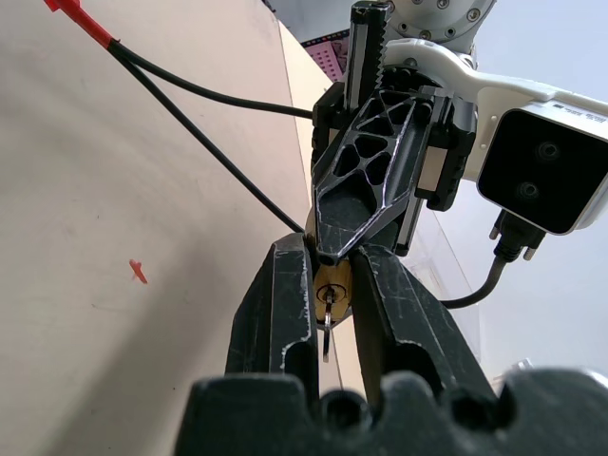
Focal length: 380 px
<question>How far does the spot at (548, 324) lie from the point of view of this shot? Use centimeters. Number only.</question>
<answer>61.3</answer>
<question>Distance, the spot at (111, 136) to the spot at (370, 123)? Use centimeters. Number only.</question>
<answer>18.3</answer>
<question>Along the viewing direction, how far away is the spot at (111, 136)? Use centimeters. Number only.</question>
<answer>23.6</answer>
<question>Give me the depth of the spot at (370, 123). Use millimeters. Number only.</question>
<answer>123</answer>
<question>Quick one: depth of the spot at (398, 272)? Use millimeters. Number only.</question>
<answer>77</answer>
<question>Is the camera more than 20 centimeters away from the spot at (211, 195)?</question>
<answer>yes</answer>
